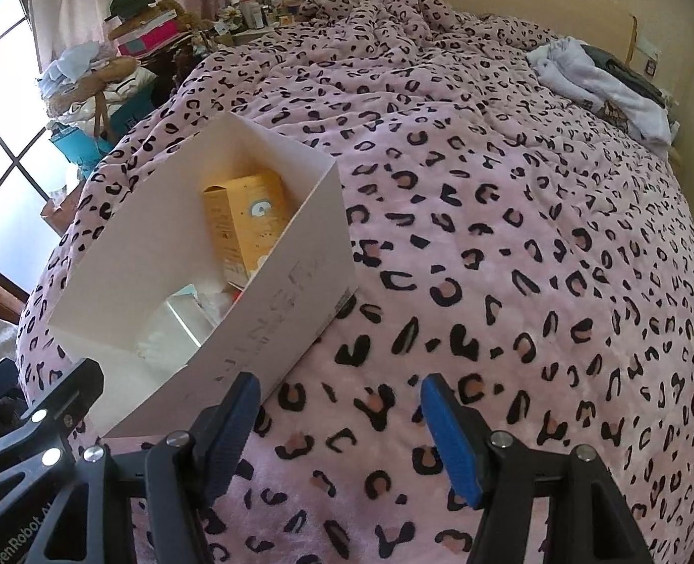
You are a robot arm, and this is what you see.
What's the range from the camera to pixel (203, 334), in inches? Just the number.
7.9
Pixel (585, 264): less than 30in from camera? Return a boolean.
True
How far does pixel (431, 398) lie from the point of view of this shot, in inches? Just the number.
4.1
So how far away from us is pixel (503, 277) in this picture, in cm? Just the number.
33.2
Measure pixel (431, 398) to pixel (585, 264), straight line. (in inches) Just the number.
15.2
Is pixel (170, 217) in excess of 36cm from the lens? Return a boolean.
False
